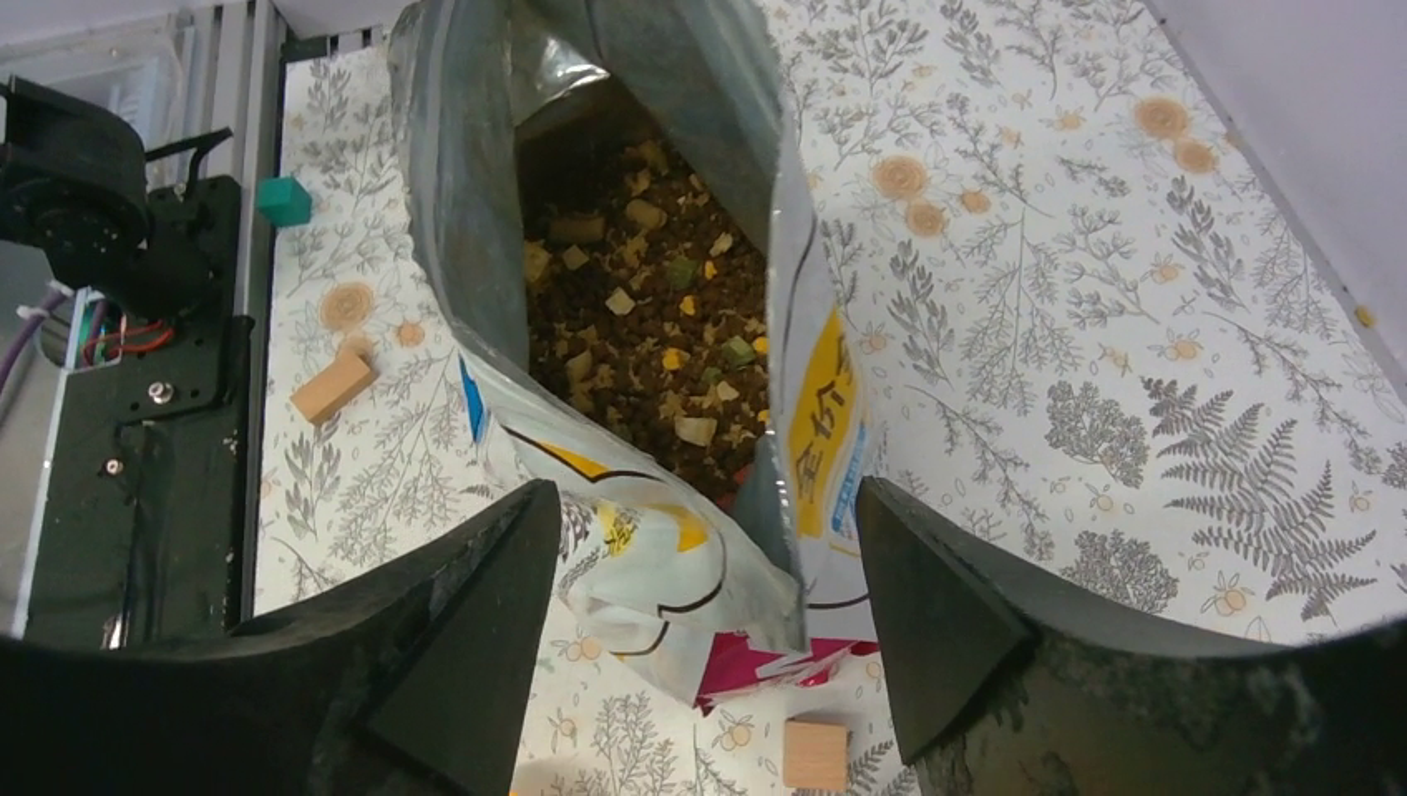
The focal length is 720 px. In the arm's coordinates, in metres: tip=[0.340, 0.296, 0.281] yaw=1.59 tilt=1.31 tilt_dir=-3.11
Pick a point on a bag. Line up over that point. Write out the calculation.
Bag: pixel (637, 597)
Going straight down, the gripper lands at: (739, 647)
Gap right in the picture ≈ -0.024 m
Gap up in the picture ≈ -0.009 m (measured in the arm's xy plane; from this camera angle, the point appears above the landing spot)
Picture right, in the arm's axes = (cos(yaw), sin(yaw)) = (cos(1.59), sin(1.59)) = (-0.019, 1.000)
Picture up, in the arm's axes = (-sin(yaw), cos(yaw)) = (-1.000, -0.019)
Move = gap right × picture right + gap up × picture up = -0.024 × (-0.019, 1.000) + (-0.009) × (-1.000, -0.019) = (0.009, -0.024) m
Goal = tip + move = (0.340, 0.296) + (0.009, -0.024) = (0.349, 0.272) m
Length of the move = √(0.009² + (-0.024)²) = 0.026 m
Lined up to begin with (within 0.02 m)? 0.026 ≥ 0.02, so no
